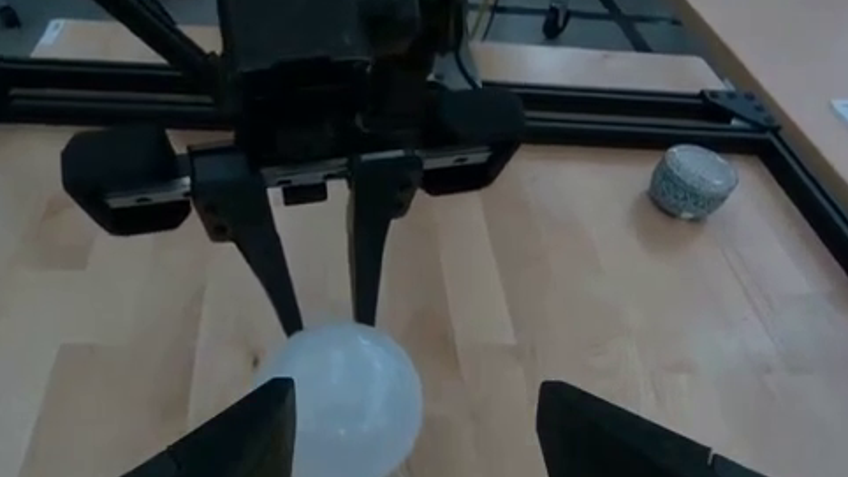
Q: What is the projected distance from the fingertips to the bulb along the approach direction?
A: 0.079 m.
Q: In which direction and by how much should the end effector translate sideways to align with the bulb?
A: Left: 0.013 m.
